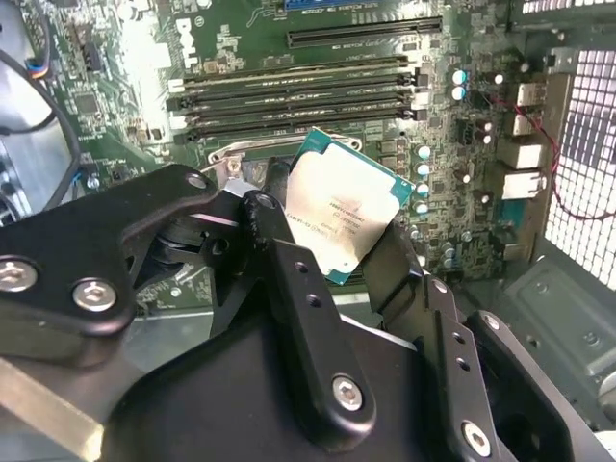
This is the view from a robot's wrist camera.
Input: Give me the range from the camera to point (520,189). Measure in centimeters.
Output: Approximately 24.2 centimeters
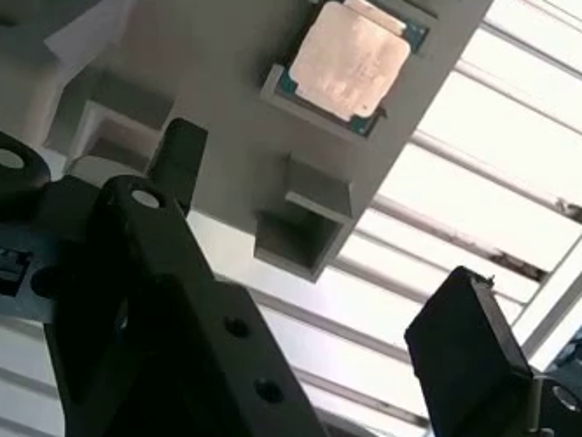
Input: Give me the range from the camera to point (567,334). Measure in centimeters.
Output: Approximately 39.1 centimeters
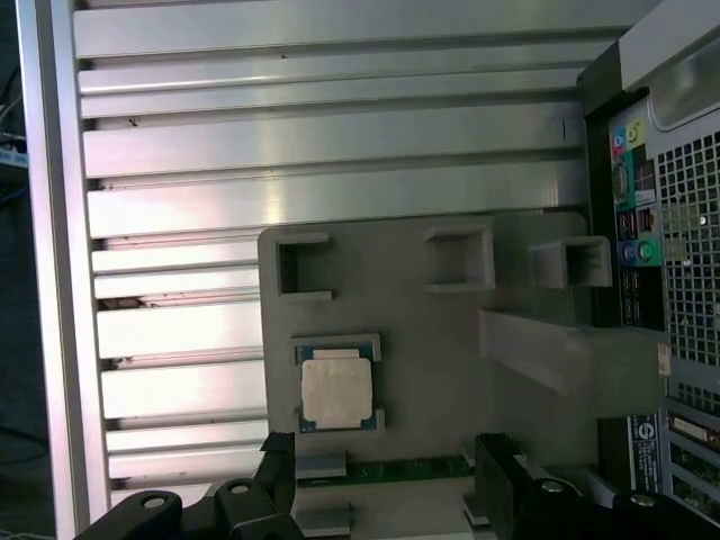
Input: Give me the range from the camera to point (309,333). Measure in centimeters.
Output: Approximately 28.8 centimeters
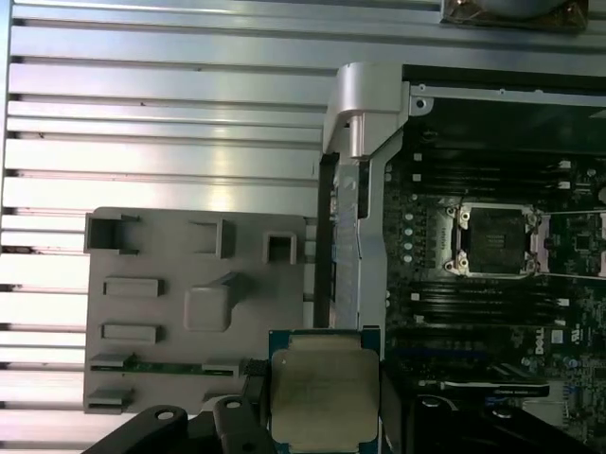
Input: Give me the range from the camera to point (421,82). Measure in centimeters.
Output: Approximately 22.8 centimeters
